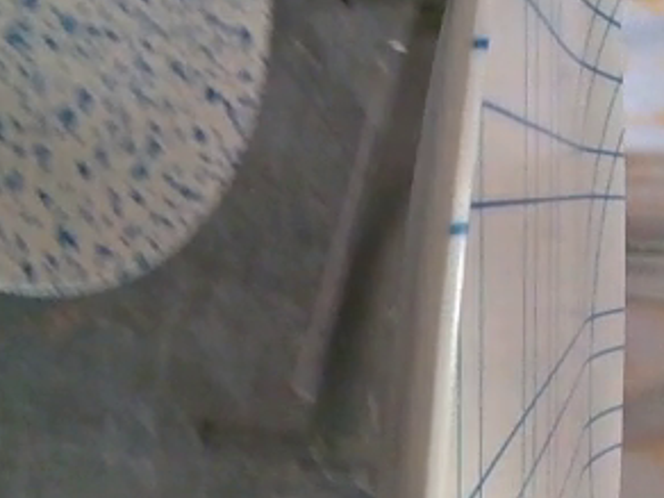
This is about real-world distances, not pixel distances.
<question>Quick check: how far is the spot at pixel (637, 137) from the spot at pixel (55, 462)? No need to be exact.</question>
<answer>58 centimetres</answer>
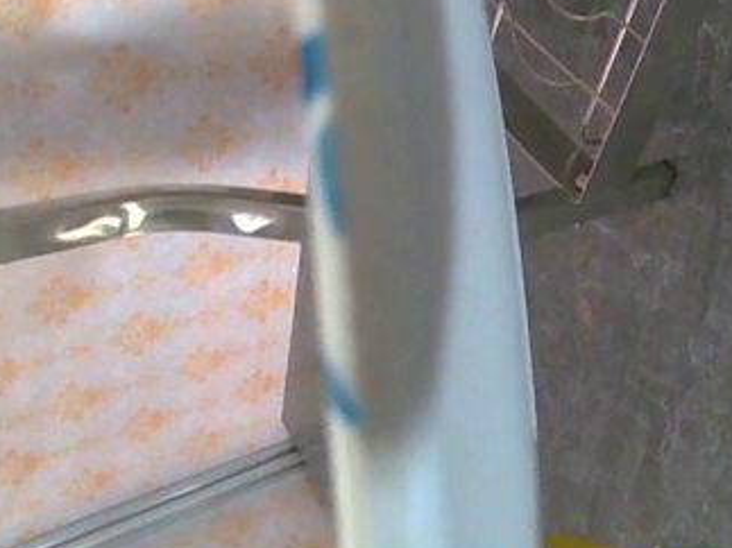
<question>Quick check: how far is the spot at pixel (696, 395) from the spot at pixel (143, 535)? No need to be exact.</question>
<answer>77 centimetres</answer>
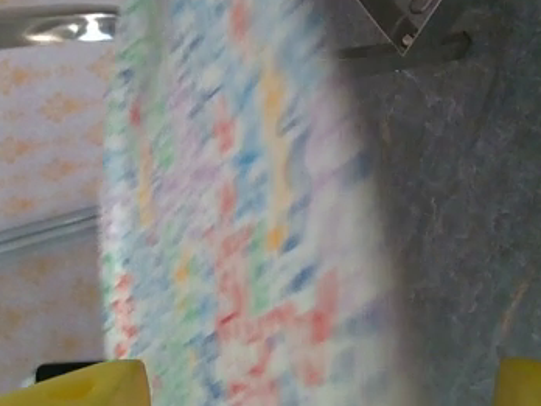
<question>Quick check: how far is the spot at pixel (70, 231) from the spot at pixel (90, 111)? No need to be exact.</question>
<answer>26 centimetres</answer>
